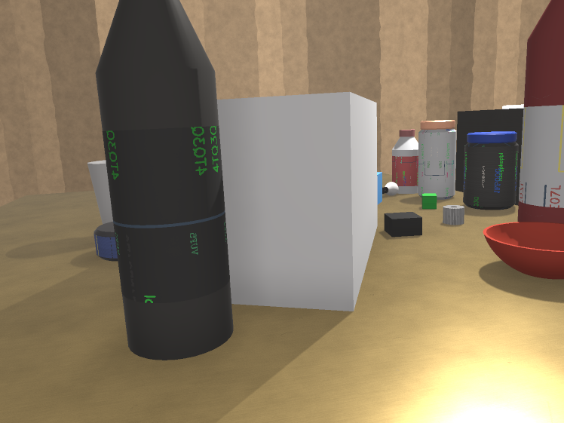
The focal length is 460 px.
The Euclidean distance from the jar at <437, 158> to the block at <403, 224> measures 27 centimetres.
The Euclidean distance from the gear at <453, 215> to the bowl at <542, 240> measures 16 centimetres.
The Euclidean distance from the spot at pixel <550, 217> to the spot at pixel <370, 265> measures 23 centimetres.
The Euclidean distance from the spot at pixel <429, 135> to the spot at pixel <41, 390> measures 70 centimetres.
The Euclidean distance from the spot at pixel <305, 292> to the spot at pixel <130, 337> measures 14 centimetres.
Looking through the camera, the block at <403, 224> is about 58 centimetres away.
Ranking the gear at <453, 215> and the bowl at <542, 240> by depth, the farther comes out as the gear.
